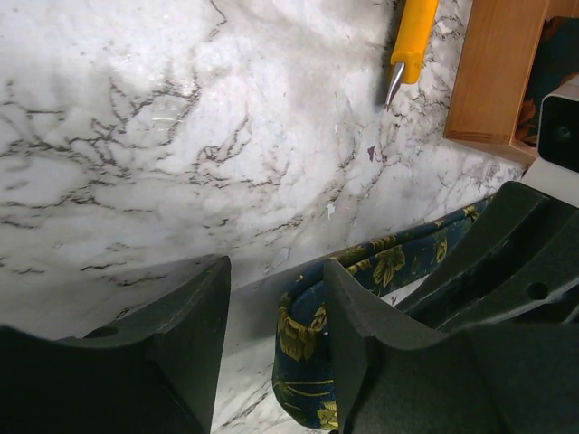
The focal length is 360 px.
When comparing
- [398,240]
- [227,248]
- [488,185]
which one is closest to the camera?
[227,248]

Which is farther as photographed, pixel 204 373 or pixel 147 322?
pixel 204 373

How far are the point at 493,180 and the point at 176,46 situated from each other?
0.405 metres

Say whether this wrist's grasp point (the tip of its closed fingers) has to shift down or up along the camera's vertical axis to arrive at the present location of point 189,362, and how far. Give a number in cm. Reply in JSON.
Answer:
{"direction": "down", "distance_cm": 1.7}

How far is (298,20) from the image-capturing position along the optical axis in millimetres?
149

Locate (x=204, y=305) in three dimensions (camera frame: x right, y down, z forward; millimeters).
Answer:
(-26, 25, 104)

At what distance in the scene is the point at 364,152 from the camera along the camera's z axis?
0.208 metres

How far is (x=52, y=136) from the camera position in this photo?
97mm

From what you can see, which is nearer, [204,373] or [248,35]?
[204,373]

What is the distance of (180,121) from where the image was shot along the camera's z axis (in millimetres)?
123

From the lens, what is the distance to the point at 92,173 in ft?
0.350

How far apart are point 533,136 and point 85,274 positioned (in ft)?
0.939

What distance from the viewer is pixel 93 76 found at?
0.101 meters

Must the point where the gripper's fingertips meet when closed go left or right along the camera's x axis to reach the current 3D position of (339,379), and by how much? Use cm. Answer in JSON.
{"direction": "right", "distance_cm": 2.0}

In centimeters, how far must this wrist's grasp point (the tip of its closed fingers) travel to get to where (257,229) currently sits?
2.2

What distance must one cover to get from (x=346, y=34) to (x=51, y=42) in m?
0.128

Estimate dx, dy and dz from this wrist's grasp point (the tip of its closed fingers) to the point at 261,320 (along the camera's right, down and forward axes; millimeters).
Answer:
(-9, 31, 30)

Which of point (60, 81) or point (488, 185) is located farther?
point (488, 185)

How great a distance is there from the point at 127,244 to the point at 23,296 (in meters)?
0.032

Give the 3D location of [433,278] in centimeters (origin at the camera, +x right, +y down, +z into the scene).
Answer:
(6.9, 2.8, 17.3)

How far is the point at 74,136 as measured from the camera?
0.101m

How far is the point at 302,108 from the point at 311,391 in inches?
4.78

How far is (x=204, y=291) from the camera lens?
10.6cm

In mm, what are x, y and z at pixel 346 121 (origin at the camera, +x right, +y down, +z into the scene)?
(28, -53, 188)

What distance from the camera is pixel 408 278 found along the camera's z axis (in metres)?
0.240

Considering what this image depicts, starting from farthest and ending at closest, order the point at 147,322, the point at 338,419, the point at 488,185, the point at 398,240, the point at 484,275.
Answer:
the point at 488,185 > the point at 398,240 > the point at 484,275 > the point at 338,419 > the point at 147,322

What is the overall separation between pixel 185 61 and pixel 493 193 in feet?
1.371
